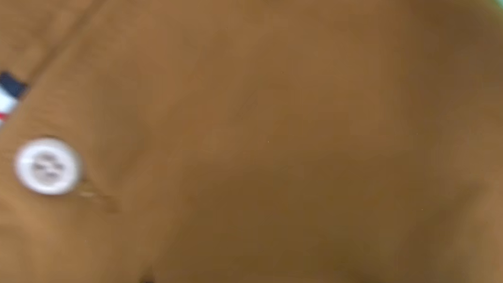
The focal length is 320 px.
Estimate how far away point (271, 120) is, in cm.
9.4
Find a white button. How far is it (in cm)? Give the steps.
Pixel: (48, 165)
Opposite edges: (13, 166), (81, 166)
Apparent size = 81 - 13 = 68 px
Real size ≈ 1.8 cm
Depth = focal length · real size / apparent size = 320 · 1.8 / 68 = 8.5 cm
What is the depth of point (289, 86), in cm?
9.5
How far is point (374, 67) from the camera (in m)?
0.098
